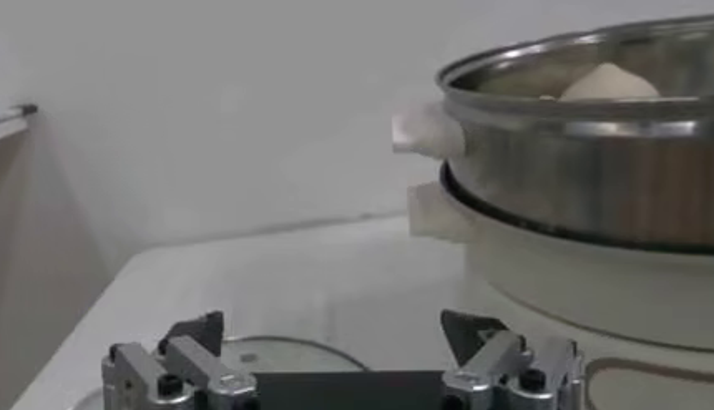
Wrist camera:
lens-to-spot at column 148, row 249 distance (cm) ... 74
camera depth of the spot at column 641, row 341 (cm) ... 30
lens-to-spot at column 211, row 43 distance (cm) ... 65
nearest pick (the spot at column 437, row 141, the spot at column 220, row 20) ... spot at column 437, row 141
the spot at column 201, row 254 distance from lens (cm) ... 70
the spot at column 321, row 283 depth (from camera) (cm) ... 59
